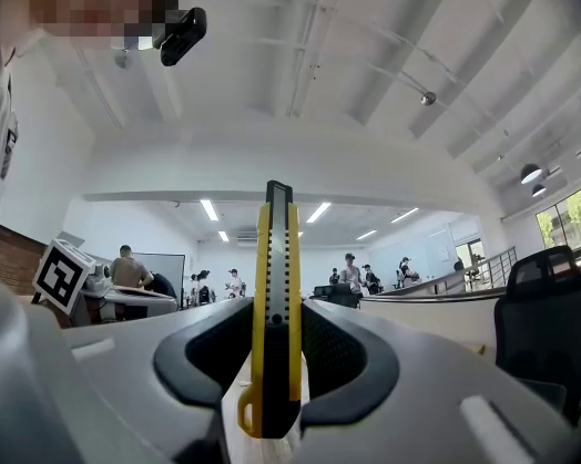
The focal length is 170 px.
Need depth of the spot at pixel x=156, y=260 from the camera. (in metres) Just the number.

2.549

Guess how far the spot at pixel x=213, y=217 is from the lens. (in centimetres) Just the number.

416.2

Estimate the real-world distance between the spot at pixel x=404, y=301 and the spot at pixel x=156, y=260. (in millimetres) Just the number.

3619

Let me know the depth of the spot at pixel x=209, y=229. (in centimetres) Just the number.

577.7

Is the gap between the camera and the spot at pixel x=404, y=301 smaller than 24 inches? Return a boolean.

False

